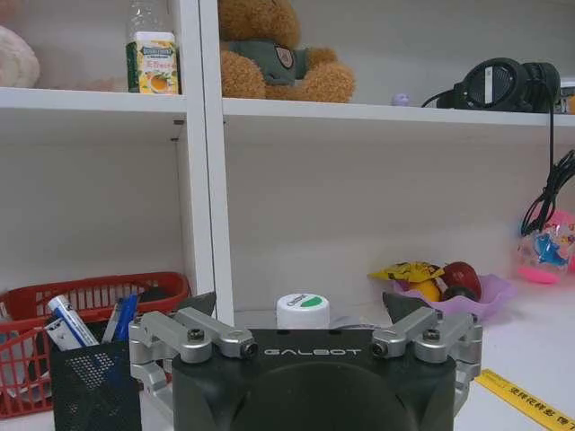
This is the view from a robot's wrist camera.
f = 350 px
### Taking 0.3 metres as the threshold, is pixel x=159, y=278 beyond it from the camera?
yep

